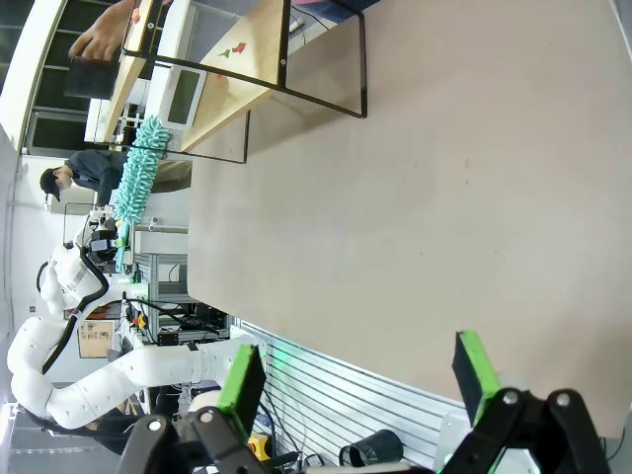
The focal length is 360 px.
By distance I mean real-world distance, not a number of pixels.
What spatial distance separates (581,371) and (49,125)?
6228mm

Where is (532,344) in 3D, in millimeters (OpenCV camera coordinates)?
(225, 97, 305)

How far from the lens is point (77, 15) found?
154.18 inches

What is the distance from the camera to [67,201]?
184.46 inches

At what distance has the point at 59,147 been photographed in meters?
4.503

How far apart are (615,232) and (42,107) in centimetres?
619.1

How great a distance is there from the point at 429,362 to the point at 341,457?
38.1 cm

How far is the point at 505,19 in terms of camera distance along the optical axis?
0.323 m

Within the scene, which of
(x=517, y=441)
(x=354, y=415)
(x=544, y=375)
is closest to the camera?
(x=517, y=441)

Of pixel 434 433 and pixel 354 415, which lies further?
pixel 354 415

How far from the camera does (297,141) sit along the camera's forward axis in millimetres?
670

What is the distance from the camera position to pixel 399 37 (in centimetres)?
46.4

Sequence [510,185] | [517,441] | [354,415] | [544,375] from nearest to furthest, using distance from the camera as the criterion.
[517,441]
[544,375]
[510,185]
[354,415]

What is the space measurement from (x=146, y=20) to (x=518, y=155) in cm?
46.7

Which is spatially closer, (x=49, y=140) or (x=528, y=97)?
(x=528, y=97)

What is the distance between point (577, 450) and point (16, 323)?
20.789 ft

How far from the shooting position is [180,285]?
2.887 metres

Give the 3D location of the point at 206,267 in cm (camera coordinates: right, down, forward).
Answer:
(-29.6, 5.6, 101.5)

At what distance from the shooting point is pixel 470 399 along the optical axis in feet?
0.347

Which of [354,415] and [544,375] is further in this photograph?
[354,415]

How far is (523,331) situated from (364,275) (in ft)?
0.800

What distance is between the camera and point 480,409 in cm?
9.5

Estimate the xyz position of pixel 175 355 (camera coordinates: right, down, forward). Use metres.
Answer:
(-0.356, 0.286, 0.885)
